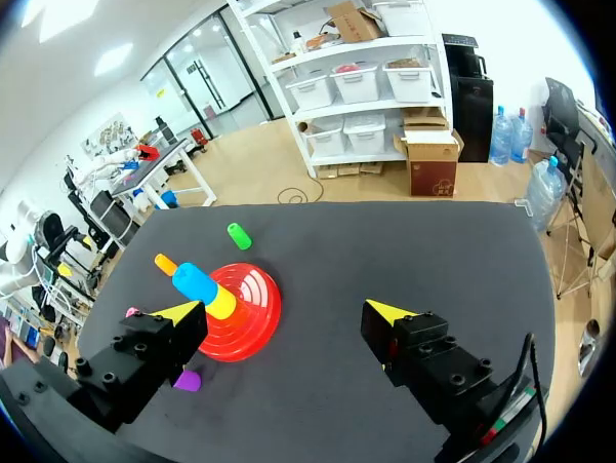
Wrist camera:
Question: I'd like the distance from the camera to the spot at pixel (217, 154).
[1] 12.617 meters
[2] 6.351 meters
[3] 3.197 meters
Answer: [3]

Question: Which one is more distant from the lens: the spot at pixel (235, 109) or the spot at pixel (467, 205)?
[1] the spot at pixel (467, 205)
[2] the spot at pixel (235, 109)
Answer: [2]

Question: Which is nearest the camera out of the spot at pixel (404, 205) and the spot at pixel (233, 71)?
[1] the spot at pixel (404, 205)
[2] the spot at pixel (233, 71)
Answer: [1]

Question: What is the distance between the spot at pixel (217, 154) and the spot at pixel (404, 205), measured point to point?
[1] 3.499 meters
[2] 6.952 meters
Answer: [1]

